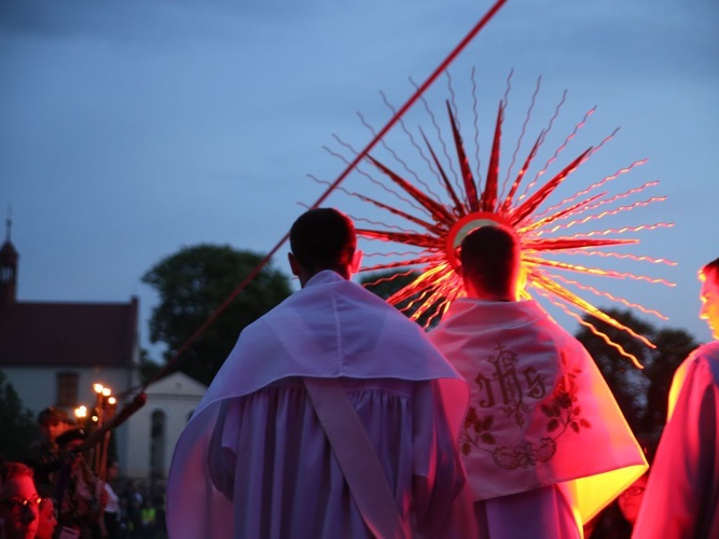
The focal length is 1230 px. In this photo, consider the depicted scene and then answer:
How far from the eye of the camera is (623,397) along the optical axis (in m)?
12.4

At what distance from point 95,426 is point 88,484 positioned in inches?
49.3

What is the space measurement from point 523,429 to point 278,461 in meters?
1.23

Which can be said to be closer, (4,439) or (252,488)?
(252,488)

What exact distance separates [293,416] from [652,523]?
55.5 inches

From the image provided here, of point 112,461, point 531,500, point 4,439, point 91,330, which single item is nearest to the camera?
point 531,500

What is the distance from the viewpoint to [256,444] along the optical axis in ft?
13.8

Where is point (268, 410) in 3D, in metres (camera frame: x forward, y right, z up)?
(4.26, -0.31, -0.49)

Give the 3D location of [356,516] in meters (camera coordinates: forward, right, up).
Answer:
(4.06, -0.01, -0.82)

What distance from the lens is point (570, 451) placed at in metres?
4.95

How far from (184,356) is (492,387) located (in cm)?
6001

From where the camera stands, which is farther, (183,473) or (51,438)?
(51,438)

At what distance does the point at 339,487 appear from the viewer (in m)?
4.09

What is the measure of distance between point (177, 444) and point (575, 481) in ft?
5.59

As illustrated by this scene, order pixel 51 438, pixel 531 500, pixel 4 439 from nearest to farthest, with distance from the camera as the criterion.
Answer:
pixel 531 500
pixel 51 438
pixel 4 439

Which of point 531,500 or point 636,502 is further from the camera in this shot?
point 636,502

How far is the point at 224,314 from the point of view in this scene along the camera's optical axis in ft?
192

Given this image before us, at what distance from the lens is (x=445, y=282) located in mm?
6173

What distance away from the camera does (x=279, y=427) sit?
4216 millimetres

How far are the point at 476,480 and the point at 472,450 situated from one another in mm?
137

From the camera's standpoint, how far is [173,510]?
4496 mm

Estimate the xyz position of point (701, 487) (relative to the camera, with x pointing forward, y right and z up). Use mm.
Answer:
(4497, 1249, -798)

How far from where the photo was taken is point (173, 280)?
6099cm
